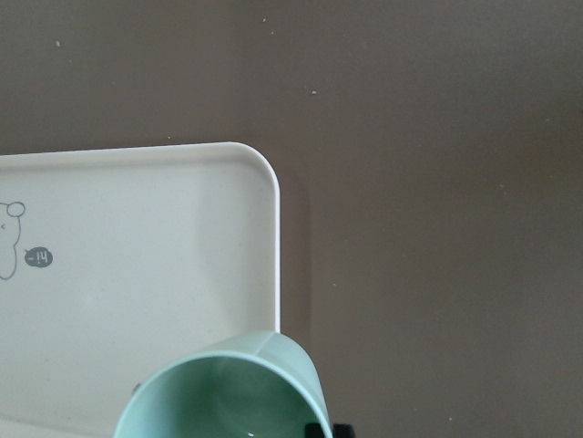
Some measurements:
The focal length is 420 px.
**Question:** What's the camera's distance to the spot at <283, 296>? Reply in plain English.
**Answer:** Approximately 27.3 cm.

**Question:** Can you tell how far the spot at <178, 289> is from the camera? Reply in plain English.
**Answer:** I'd estimate 29.4 cm.

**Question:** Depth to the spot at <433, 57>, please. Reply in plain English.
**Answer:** That's 24.9 cm.

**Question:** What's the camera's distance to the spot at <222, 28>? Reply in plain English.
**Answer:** 28.8 cm or so.

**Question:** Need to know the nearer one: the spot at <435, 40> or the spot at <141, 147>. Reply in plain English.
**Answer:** I'd say the spot at <435, 40>.

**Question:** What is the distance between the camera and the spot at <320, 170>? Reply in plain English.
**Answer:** Approximately 26.7 cm.

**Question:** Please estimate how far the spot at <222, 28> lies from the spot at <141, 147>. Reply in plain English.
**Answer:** About 10.1 cm, straight-line.

